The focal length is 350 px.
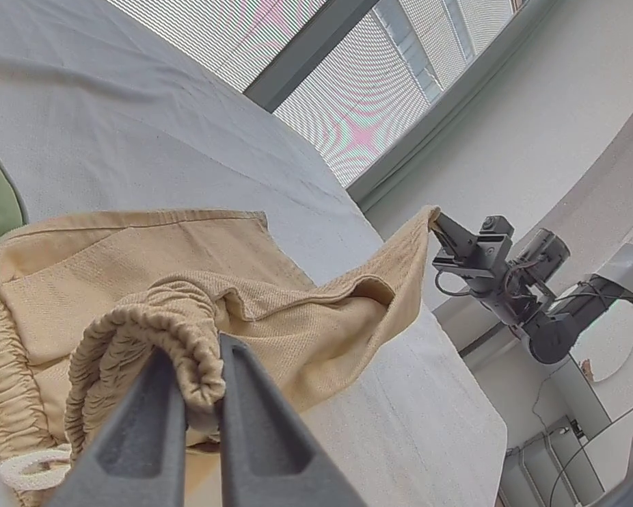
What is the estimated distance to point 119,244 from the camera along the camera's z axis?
26.0 centimetres

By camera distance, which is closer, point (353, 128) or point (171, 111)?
point (171, 111)

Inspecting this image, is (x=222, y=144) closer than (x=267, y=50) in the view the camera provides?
Yes

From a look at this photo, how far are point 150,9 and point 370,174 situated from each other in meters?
1.638

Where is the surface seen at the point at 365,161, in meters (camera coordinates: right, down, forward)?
(0.318, -0.552, 2.221)

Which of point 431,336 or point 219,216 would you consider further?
point 431,336

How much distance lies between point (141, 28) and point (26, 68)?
27.65 inches

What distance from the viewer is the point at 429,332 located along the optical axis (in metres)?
1.055

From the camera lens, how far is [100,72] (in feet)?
1.365

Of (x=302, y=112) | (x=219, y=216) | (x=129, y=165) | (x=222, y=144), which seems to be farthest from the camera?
(x=302, y=112)

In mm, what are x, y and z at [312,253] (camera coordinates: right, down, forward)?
(-8, 0, 688)

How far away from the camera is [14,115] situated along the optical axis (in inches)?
9.02

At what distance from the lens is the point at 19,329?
0.142 meters

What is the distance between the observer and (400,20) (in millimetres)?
1503

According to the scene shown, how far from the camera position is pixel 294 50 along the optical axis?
4.485 ft

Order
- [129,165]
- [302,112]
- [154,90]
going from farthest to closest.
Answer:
[302,112]
[154,90]
[129,165]

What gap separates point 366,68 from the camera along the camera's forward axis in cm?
162.4

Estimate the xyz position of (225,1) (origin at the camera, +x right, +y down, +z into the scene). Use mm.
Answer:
(-281, -910, 1049)

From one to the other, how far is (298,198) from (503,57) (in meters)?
1.917

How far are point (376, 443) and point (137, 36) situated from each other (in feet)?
3.189

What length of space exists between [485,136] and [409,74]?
62.4cm

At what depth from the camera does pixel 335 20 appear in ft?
4.274

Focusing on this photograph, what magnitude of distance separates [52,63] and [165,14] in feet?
2.933
